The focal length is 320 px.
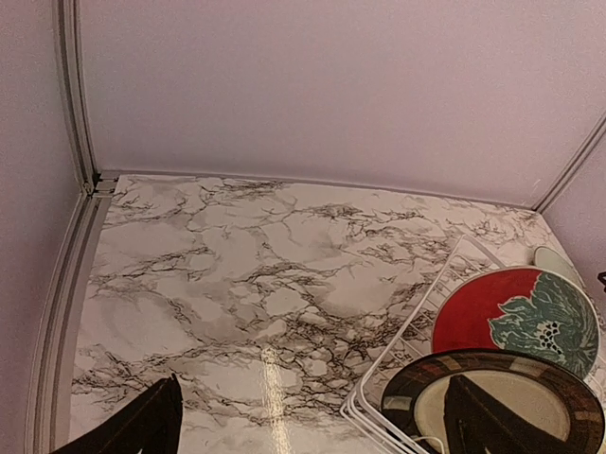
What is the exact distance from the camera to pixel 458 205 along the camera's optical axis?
0.689m

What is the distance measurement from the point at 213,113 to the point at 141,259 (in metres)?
0.251

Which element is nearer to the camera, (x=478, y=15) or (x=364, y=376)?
(x=364, y=376)

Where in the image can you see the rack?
(407, 323)

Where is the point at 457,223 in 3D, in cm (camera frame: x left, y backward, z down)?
(-32.1, -63.9, -2.1)

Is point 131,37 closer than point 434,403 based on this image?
No

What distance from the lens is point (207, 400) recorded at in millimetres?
303

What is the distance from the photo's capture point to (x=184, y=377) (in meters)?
0.312

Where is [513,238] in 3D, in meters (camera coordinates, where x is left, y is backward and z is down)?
(-0.502, -0.674, 0.013)

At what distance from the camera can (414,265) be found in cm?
52.1

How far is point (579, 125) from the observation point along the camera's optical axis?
0.606 meters

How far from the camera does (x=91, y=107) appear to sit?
0.402 meters

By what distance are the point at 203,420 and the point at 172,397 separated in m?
0.255

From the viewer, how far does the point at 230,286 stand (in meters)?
0.407

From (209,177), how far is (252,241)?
156 millimetres

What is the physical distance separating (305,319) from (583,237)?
87.3cm

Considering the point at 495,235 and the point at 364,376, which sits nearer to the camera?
the point at 364,376

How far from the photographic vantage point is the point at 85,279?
1.161ft
